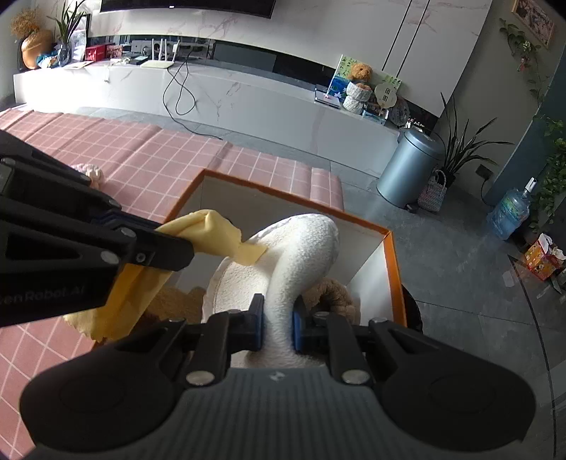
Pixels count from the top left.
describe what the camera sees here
A black robot gripper is over an open box with a white cloth-like item in it, with a pink striped cover, a white cabinet and a grey tiled floor behind.
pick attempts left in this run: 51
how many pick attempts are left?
51 pick attempts
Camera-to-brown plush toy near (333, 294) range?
27.5 cm
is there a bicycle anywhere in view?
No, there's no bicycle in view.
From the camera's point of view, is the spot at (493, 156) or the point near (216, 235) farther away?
The spot at (493, 156)
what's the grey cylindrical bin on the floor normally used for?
It's normally used for holding trash.
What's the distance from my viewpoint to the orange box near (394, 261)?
24.1 cm
